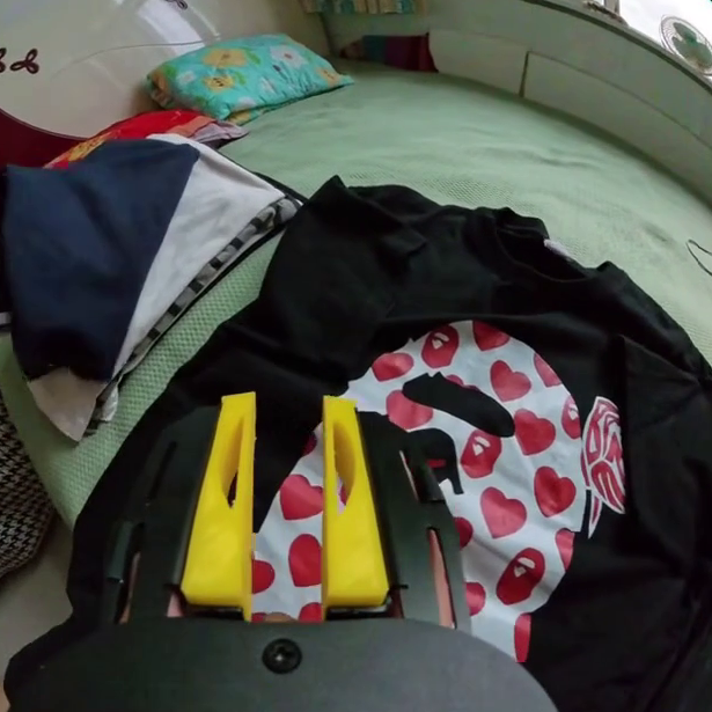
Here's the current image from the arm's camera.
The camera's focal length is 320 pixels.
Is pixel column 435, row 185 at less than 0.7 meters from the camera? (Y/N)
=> Y
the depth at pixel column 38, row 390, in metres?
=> Its depth is about 0.257 meters.
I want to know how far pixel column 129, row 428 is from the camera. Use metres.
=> Pixel column 129, row 428 sits about 0.270 meters away.
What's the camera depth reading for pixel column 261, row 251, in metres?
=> Roughly 0.379 meters from the viewpoint.
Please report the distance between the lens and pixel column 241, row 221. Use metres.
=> I'd say 0.358 meters.
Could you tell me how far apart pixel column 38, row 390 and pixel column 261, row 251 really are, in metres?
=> The distance is about 0.330 meters.
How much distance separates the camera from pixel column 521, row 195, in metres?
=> It's 0.468 meters away.
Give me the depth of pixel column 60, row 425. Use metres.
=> Around 0.253 meters.
